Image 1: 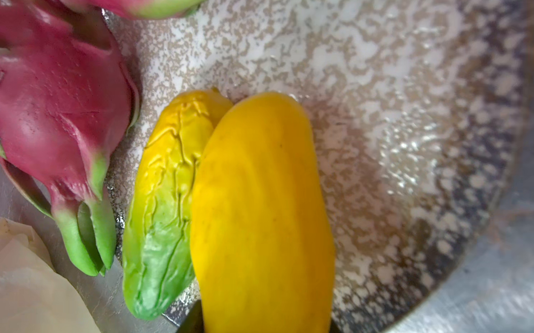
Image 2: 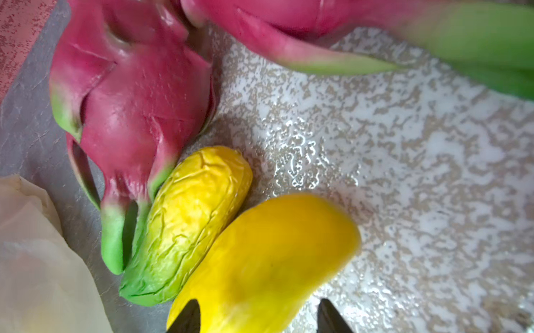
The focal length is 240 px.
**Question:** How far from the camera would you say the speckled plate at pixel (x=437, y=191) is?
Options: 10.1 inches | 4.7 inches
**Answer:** 4.7 inches

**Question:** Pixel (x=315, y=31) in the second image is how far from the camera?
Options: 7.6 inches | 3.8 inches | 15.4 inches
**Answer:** 3.8 inches

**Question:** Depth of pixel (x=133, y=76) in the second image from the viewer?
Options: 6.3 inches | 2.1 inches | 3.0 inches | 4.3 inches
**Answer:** 4.3 inches

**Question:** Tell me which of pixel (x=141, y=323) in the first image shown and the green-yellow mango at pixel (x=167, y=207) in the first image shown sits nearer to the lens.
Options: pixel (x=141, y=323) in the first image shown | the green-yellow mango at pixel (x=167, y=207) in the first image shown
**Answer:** the green-yellow mango at pixel (x=167, y=207) in the first image shown

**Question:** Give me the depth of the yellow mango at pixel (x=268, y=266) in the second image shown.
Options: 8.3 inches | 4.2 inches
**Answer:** 4.2 inches

